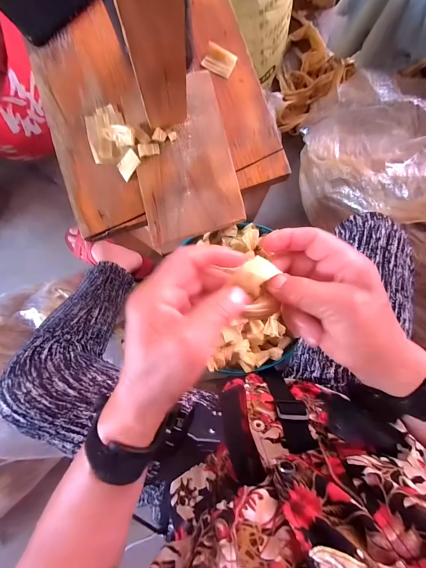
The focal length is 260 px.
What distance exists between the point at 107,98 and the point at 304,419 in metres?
0.42

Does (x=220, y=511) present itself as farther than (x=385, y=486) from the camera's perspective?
Yes

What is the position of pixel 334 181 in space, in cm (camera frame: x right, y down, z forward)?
(25.3, -21.3, 55.0)

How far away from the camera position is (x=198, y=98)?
0.929ft

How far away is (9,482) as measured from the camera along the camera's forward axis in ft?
1.76

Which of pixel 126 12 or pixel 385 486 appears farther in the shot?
pixel 385 486

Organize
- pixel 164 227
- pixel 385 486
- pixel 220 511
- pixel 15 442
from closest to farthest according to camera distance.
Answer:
pixel 385 486 < pixel 220 511 < pixel 164 227 < pixel 15 442

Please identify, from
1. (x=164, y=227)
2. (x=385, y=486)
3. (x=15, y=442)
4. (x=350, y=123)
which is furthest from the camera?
(x=350, y=123)

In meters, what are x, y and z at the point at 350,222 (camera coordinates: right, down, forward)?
(0.206, -0.092, 0.395)

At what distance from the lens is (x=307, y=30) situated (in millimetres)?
712

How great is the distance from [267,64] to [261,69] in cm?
2.3

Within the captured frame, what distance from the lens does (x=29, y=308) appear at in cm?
58.3

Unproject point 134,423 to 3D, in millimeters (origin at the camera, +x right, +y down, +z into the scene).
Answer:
(-50, 89, 169)

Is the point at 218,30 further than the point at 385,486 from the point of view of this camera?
Yes

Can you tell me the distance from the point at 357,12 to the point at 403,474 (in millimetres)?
815

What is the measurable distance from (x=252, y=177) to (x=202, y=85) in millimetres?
112

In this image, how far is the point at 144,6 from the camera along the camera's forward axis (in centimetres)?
15.2

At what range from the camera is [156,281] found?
0.543ft

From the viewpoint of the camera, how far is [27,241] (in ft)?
2.53

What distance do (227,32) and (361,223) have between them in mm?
290

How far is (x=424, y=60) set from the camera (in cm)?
54.9

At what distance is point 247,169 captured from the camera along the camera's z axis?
0.29 metres

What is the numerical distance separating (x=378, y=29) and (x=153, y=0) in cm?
65.3
